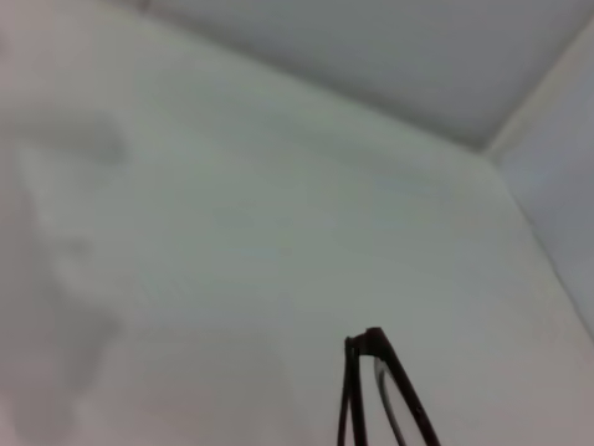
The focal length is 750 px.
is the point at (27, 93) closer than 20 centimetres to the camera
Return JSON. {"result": false}
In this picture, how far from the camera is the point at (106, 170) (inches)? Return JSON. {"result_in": 17.5}
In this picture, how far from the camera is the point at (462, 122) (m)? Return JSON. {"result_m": 0.736}
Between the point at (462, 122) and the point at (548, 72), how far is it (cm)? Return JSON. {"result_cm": 9.0}
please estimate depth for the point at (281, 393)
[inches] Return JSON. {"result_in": 15.3}
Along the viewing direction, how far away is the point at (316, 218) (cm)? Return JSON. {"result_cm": 52.2}
